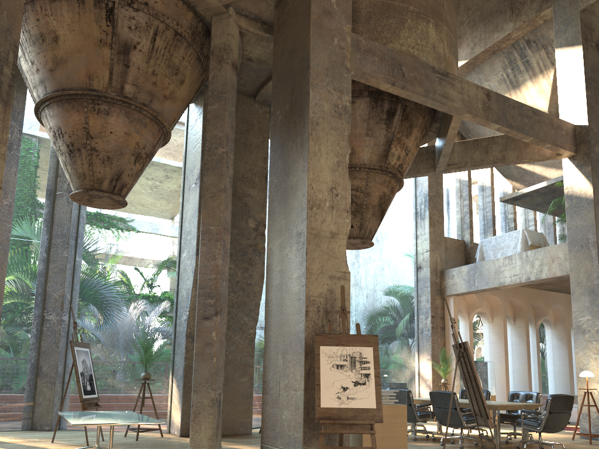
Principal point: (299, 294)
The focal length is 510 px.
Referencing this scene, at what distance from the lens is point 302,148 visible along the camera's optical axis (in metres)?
6.33

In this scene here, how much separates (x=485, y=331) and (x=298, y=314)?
48819mm

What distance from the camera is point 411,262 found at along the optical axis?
58334 mm

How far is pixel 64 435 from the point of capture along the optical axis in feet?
28.8

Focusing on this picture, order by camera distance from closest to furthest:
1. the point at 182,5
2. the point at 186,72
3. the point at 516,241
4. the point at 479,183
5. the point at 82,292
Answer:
1. the point at 182,5
2. the point at 186,72
3. the point at 516,241
4. the point at 82,292
5. the point at 479,183

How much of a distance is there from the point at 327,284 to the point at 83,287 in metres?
36.1

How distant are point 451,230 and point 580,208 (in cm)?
5301

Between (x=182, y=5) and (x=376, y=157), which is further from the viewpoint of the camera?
(x=376, y=157)

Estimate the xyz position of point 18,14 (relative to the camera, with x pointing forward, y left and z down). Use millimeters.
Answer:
(6226, 3404, -3389)

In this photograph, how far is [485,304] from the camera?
49.1 feet

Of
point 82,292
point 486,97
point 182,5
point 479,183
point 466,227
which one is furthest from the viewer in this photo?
point 479,183

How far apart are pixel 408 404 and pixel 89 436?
18.0 ft

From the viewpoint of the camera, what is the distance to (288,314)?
623 centimetres

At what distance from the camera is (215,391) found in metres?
6.73

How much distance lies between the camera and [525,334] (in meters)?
15.1

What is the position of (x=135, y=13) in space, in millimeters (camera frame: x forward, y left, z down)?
(7011, 2238, -3832)

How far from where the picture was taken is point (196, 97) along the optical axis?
32.4 ft

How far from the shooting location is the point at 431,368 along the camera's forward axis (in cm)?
1357

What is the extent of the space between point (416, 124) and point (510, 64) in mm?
5384

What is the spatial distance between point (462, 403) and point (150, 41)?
7.41m

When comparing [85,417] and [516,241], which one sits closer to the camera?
[85,417]

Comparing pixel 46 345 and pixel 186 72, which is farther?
pixel 46 345

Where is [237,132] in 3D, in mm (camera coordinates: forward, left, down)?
(9743, 1181, -3064)
